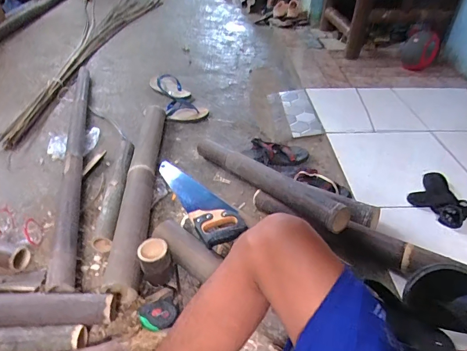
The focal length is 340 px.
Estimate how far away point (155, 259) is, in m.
0.78
